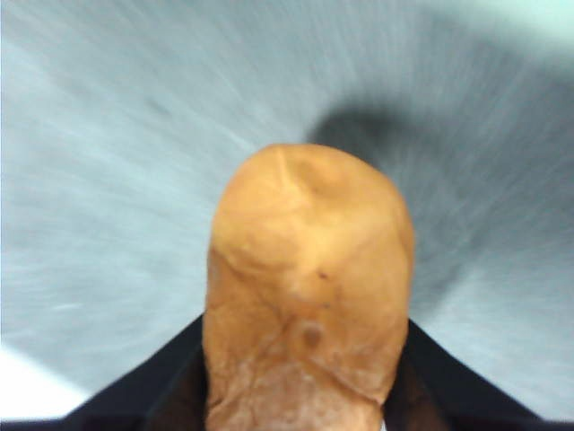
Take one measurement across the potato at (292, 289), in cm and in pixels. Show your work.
Physical size ≈ 4.4 cm
Edges: (207, 283), (408, 298)
Apparent size = √((408 − 207)² + (298 − 283)²) = 202 px
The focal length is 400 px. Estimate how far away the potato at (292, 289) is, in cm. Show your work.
Distance from the camera = focal length × physical size ÷ apparent size = 400 × 4.4 ÷ 202 = 8.7 cm
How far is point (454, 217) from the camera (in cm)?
14.5
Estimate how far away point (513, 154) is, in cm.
13.5
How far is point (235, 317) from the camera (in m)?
0.082
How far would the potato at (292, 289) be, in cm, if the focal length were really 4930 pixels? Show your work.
Distance from the camera = focal length × physical size ÷ apparent size = 4930 × 4.4 ÷ 202 = 107.4 cm
